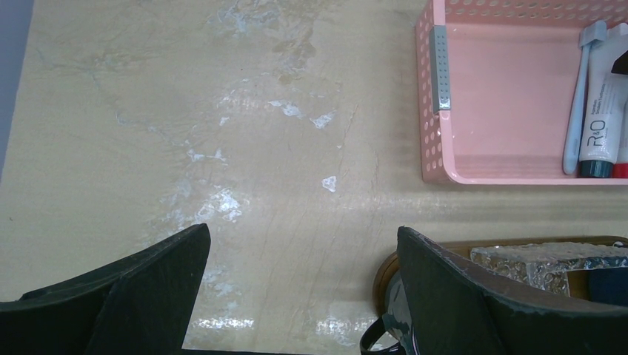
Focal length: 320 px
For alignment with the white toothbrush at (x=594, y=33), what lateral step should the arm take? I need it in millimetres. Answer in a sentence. It's 328mm to the right.
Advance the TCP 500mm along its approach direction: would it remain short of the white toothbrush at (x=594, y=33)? No.
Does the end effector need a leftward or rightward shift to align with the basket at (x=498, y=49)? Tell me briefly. Right for the basket at (x=498, y=49).
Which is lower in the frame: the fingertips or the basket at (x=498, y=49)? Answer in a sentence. In the frame, the fingertips appear lower than the basket at (x=498, y=49).
